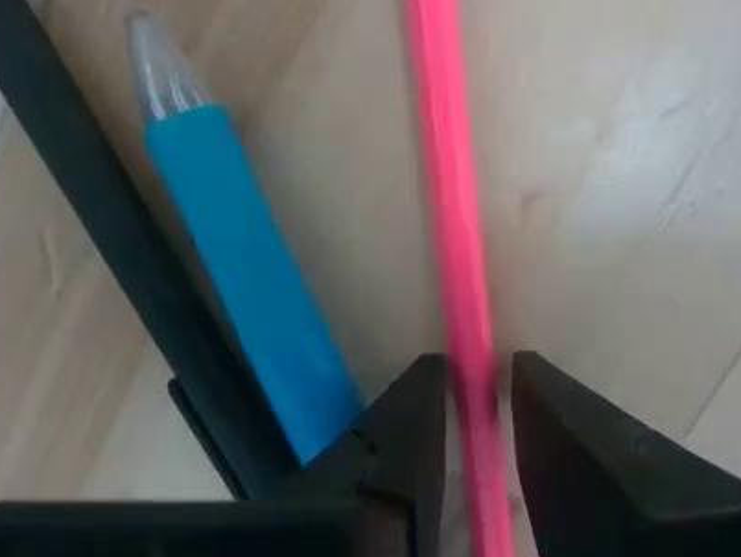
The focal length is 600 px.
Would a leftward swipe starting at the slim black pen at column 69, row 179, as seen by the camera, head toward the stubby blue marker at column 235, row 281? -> no
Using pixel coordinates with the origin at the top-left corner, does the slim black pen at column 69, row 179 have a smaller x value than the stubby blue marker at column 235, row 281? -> yes
